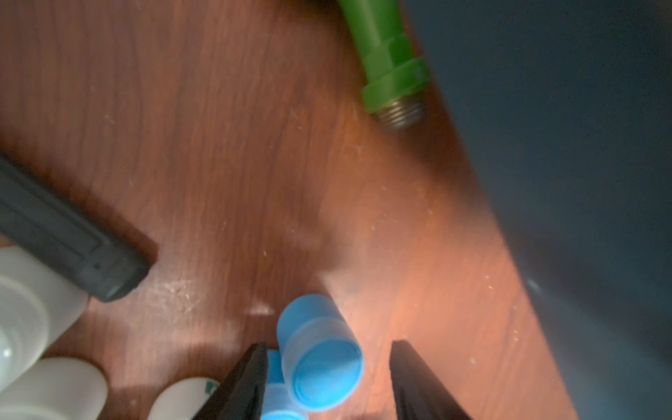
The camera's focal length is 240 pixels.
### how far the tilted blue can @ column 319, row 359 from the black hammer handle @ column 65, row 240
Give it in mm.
97 mm.

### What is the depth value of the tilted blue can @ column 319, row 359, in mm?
93 mm.

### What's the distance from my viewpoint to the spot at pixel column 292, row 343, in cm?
9.9 cm.

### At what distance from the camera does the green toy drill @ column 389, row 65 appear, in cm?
8.8 cm.

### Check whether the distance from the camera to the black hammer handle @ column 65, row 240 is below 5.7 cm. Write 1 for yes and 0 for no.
0

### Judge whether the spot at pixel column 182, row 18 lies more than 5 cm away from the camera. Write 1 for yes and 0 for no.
1

